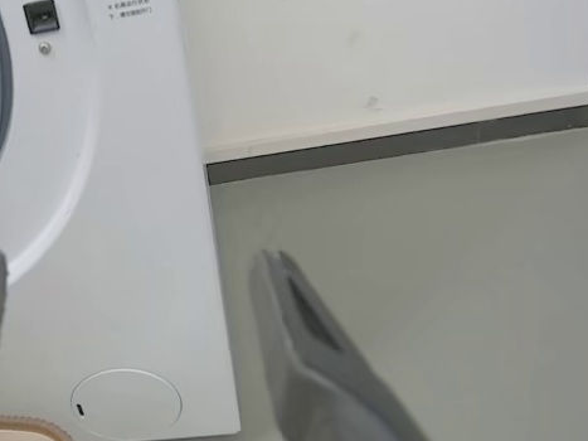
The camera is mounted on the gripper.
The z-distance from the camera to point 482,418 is 730 millimeters.
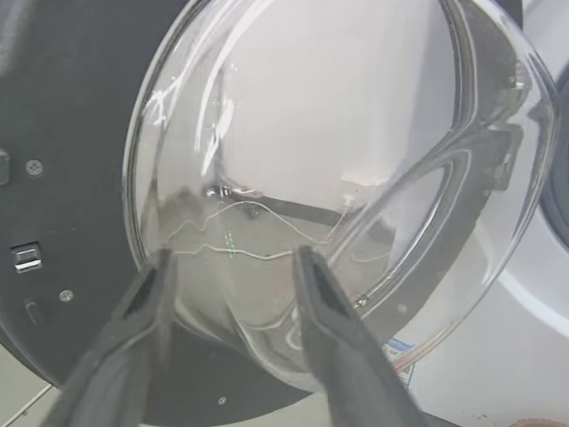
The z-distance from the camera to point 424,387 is 646 millimeters.
